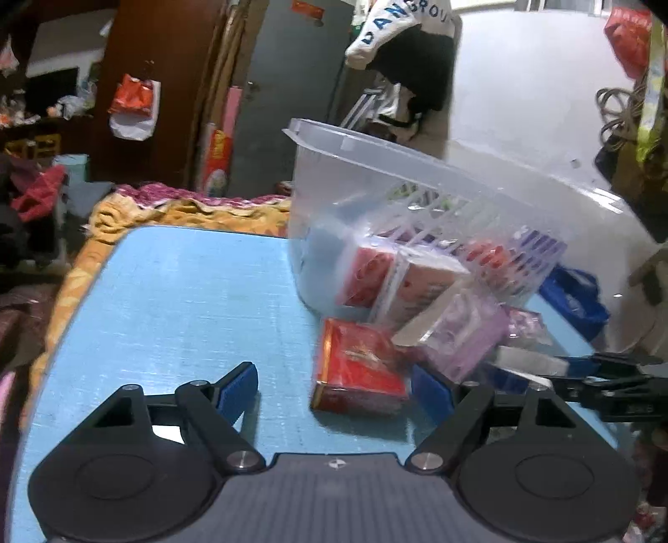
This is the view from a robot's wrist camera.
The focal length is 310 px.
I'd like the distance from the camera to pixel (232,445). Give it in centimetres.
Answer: 6.5 centimetres
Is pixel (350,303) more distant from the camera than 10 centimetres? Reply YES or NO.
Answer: YES
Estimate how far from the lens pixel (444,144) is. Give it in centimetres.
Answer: 114.3 centimetres
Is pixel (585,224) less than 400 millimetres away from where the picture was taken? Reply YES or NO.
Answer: NO
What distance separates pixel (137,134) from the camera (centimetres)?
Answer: 156.3 centimetres
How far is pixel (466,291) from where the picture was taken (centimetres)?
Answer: 18.6 centimetres
